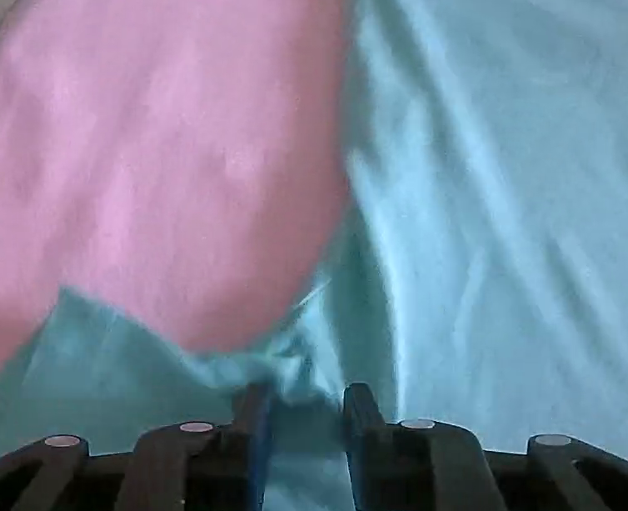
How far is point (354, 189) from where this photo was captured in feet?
0.65

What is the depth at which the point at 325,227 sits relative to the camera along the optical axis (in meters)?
0.20

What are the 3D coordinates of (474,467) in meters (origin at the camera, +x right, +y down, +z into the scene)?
(0.024, 0.032, 0.086)

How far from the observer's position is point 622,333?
0.607 feet

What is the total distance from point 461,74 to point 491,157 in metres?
0.04

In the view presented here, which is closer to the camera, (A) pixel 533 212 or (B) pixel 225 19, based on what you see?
(A) pixel 533 212

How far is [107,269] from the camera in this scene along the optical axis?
0.18m

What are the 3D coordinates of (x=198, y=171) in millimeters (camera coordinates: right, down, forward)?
(-39, -28, 204)

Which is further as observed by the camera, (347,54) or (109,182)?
(347,54)

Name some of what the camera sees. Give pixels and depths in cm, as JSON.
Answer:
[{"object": "pink tabletop cover", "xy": [146, 99], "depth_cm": 21.8}, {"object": "teal shirt", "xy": [604, 166], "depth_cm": 22.5}]

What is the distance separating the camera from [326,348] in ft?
0.55

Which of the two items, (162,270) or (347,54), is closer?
(162,270)

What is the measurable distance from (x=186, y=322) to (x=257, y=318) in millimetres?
21

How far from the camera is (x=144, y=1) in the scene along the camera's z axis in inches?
9.86

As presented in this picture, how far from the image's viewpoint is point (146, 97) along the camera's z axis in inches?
8.62

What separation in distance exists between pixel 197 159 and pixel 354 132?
0.183 feet

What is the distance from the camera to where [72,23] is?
0.779 feet

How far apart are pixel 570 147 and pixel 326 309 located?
12.5 cm
